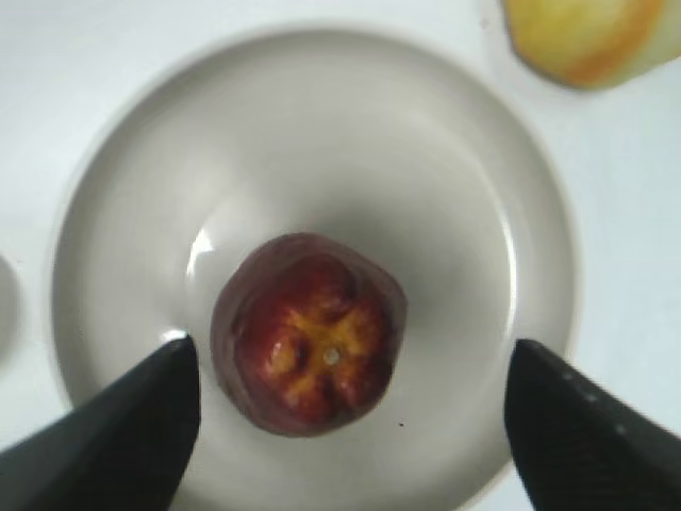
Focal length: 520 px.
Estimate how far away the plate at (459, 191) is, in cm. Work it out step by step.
Actual size ~ 24.9 cm
Edges: (54, 270), (575, 270)
Size in the image = 575 - 54 = 521 px
Distance = focal length * actual size / size in the image = 520 * 24.9 / 521 = 24.9 cm
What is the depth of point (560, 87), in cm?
27.8
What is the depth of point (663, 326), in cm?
29.1
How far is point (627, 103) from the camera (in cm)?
28.3
